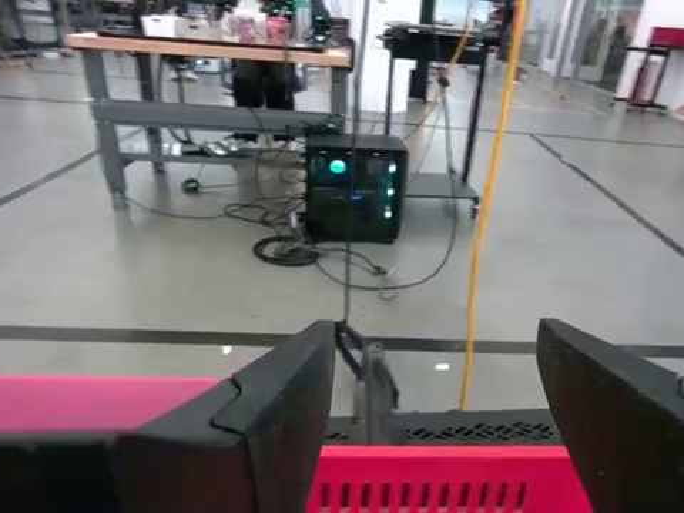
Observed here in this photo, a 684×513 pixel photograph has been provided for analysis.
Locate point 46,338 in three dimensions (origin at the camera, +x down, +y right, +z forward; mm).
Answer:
(271, -967, 1612)

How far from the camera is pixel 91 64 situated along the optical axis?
225.7 cm

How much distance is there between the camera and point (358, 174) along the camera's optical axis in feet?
7.206

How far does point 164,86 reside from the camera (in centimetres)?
293.8

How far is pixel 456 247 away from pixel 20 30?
5.562 meters

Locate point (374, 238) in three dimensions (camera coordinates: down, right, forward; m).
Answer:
(-0.089, 0.167, 2.313)

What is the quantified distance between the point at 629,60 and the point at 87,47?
6.043 m

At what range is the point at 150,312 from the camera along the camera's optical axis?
1.752 metres

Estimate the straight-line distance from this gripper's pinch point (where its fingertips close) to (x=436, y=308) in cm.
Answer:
174.4

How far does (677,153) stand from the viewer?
161.99 inches

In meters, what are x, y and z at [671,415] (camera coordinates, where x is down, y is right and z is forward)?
(0.022, 0.045, 0.058)

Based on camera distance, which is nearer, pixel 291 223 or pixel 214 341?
pixel 214 341

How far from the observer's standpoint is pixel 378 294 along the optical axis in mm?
1889

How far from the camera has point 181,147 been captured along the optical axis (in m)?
2.848

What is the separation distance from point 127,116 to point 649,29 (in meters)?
6.062

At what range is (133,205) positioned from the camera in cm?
260.3

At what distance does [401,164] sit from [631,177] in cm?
239.6

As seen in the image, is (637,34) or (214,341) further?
(637,34)

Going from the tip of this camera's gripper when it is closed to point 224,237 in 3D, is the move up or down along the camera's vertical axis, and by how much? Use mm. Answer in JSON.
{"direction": "up", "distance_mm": 112}

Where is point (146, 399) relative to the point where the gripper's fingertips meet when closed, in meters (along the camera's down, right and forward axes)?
(0.035, -0.095, 0.073)

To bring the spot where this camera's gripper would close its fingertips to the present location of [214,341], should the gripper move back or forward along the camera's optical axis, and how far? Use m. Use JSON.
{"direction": "forward", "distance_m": 1.510}

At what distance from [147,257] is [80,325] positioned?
49.9 centimetres

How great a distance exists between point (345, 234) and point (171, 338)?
38.63 inches

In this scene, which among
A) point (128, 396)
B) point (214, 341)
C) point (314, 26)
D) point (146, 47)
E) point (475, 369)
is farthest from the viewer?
point (314, 26)

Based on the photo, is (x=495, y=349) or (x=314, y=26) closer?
(x=495, y=349)

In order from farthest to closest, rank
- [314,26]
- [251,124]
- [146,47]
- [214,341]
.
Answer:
[314,26] → [251,124] → [146,47] → [214,341]

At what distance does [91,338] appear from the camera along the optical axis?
1.616 meters
